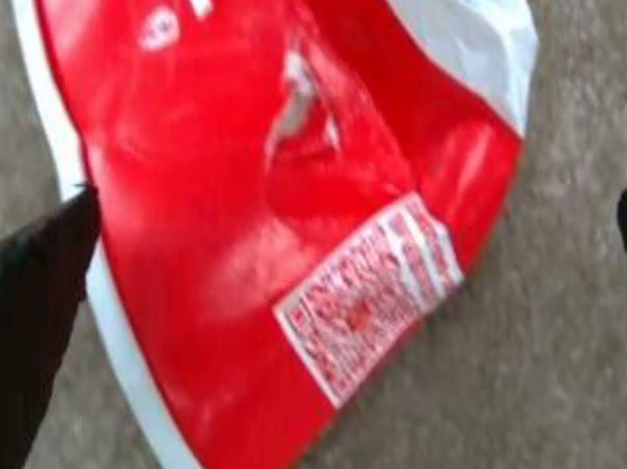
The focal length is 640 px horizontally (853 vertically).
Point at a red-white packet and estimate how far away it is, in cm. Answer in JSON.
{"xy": [280, 53], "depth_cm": 14.8}
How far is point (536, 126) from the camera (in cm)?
17.8
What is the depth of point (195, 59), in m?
0.151
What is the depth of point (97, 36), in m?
0.158
